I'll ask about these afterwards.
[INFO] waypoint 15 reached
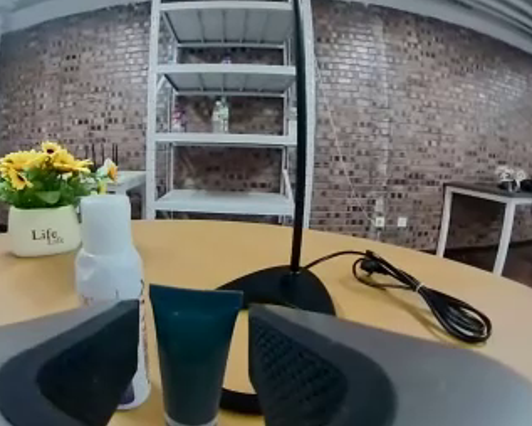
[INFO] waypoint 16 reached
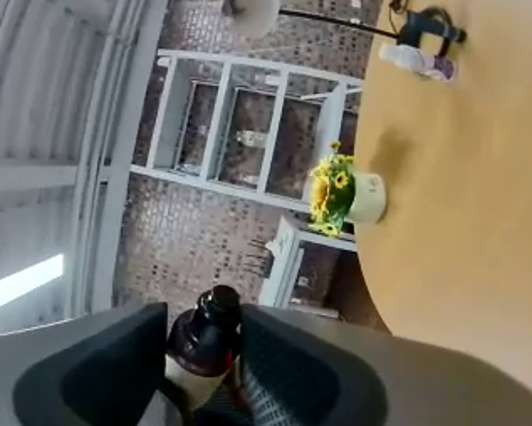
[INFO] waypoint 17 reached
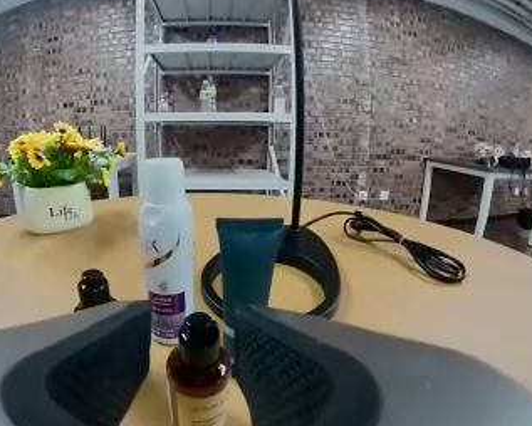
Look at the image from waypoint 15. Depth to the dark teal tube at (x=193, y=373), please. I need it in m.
0.10

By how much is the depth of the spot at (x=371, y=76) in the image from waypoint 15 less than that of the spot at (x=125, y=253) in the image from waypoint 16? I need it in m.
0.47

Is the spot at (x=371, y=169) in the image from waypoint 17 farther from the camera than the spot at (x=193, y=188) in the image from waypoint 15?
yes

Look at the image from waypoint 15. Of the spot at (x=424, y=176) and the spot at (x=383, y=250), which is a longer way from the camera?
spot at (x=424, y=176)

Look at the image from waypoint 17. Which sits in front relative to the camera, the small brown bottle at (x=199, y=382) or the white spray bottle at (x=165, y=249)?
small brown bottle

